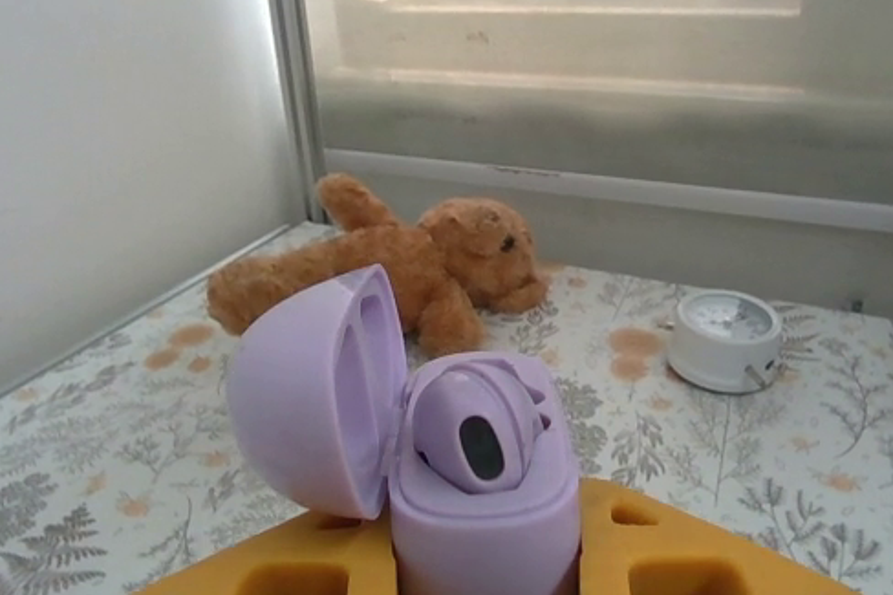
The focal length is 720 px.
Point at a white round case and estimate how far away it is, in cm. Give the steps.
Position in the image: (725, 341)
Endpoints: (670, 334), (779, 349)
Size in the image = √((779 − 670)² + (349 − 334)²) = 110 px
Actual size ≈ 8.1 cm
Depth = focal length × actual size / size in the image = 720 × 8.1 / 110 = 53.0 cm
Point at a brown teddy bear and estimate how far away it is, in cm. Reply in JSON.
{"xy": [429, 264], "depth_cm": 63.2}
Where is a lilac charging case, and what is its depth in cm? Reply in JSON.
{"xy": [487, 548], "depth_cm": 6.7}
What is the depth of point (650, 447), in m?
0.50
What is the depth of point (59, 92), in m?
0.66
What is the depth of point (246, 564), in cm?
6.9
